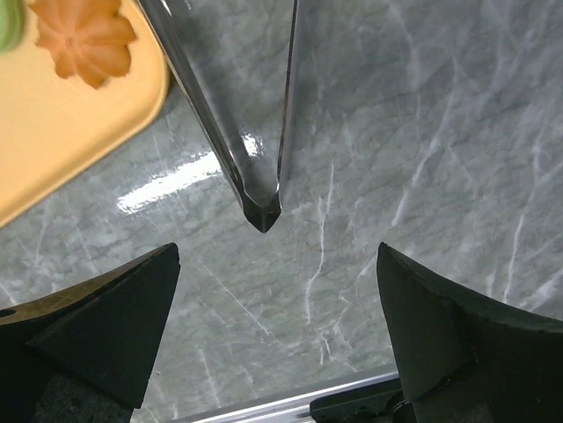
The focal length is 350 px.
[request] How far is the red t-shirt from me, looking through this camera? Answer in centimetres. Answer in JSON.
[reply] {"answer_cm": null}
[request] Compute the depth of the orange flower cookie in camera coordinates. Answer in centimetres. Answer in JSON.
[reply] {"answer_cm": 14.7}
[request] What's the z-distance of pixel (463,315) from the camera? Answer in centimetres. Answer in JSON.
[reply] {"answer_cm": 7.6}
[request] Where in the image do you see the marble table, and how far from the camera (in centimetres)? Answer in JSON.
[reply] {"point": [441, 131], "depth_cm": 18.1}
